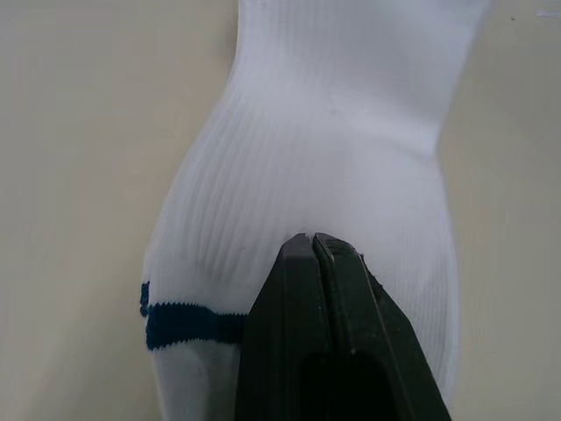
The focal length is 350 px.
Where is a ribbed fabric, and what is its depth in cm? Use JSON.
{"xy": [316, 142], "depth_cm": 11.3}
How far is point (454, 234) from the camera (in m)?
0.103
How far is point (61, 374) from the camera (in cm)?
9.1
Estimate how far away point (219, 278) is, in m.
0.087
